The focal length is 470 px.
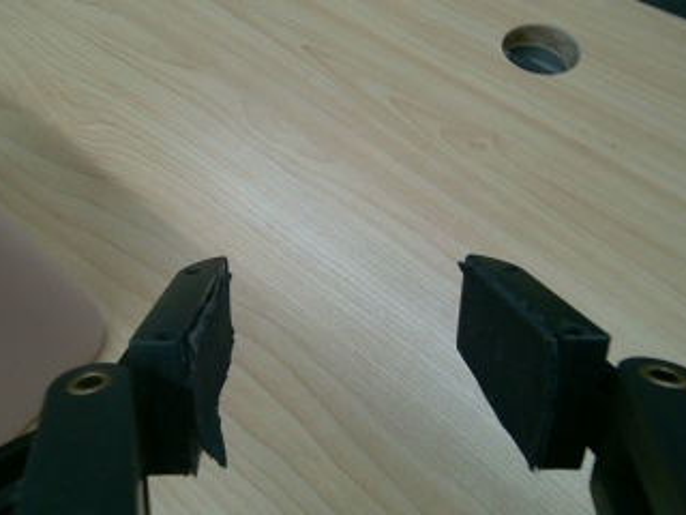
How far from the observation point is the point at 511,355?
0.084 metres

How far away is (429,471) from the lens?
0.195 m

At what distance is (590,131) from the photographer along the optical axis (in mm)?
285

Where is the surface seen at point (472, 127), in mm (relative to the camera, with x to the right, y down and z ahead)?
(77, -78, 285)

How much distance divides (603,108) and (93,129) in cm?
31.4

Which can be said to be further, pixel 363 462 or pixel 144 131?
pixel 144 131

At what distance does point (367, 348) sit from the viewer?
21.8 centimetres

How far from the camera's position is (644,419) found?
0.202 feet

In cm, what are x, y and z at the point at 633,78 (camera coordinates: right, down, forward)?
(18.3, -11.3, 30.7)

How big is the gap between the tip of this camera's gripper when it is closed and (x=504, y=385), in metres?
0.043

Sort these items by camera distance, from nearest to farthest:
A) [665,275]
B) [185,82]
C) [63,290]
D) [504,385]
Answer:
[504,385] → [63,290] → [665,275] → [185,82]

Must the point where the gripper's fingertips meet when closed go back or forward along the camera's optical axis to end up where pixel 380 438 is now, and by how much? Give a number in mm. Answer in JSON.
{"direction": "forward", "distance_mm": 88}

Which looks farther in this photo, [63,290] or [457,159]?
[457,159]

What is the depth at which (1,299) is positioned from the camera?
0.149m

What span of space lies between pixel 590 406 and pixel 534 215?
19.8 centimetres

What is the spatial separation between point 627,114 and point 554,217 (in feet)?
0.310

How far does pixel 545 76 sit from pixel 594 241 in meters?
0.122

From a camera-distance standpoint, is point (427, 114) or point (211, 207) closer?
point (211, 207)

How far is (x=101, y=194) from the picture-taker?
0.256 m

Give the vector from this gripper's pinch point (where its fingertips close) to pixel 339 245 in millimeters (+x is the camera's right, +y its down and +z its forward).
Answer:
(-2, -13, 131)

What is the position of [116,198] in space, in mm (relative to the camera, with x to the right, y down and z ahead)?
(-128, -33, 255)

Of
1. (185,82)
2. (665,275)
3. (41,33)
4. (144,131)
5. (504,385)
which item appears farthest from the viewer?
(41,33)

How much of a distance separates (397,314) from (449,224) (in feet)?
0.196

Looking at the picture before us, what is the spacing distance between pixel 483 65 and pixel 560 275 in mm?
153

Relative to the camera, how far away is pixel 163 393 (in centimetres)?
6.9

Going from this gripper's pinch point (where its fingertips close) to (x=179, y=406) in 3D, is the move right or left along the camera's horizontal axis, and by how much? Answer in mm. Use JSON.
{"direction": "left", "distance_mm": 25}

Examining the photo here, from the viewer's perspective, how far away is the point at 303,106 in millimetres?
290
